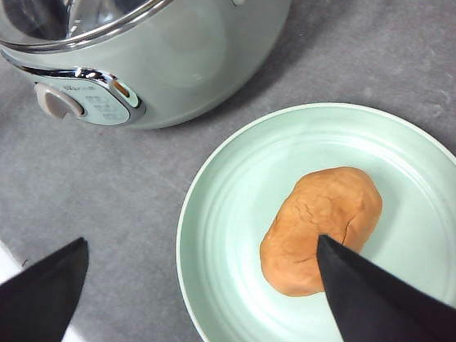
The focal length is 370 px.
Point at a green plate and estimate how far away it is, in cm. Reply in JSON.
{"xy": [242, 318], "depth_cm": 26.4}
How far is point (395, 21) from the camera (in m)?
0.307
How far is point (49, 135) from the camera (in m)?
0.400
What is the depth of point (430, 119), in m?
0.271
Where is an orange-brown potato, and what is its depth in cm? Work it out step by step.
Position in the image: (335, 202)
Endpoints: (279, 290), (360, 169)
Apparent span = sqrt((360 - 279)**2 + (290 - 169)**2) = 146 px
Real span ~ 9.0 cm
Depth = focal length * real span / apparent span = 370 * 9.0 / 146 = 22.8 cm
